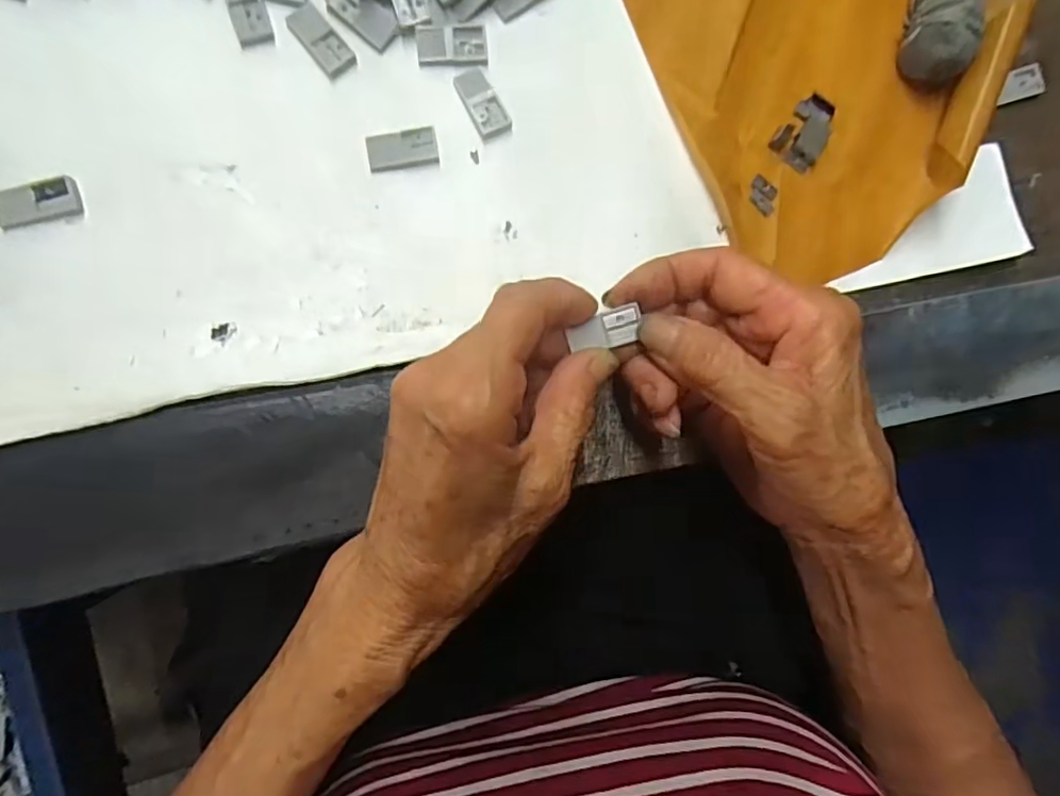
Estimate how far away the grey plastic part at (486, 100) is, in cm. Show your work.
Edges: (464, 70), (499, 135)
Real size ≈ 2.9 cm
Apparent size = √((499 − 464)² + (135 − 70)²) = 74 px
Focal length ≈ 630 px
Distance from the camera = focal length × real size ÷ apparent size = 630 × 2.9 ÷ 74 = 24.7 cm
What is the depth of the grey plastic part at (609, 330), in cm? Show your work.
Edges: (566, 337), (641, 318)
Real size ≈ 2.8 cm
Apparent size = √((641 − 566)² + (337 − 318)²) = 77 px
Distance from the camera = focal length × real size ÷ apparent size = 630 × 2.8 ÷ 77 = 22.9 cm
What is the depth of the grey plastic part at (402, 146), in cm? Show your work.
Edges: (367, 156), (437, 144)
Real size ≈ 2.8 cm
Apparent size = √((437 − 367)² + (156 − 144)²) = 71 px
Distance from the camera = focal length × real size ÷ apparent size = 630 × 2.8 ÷ 71 = 24.8 cm
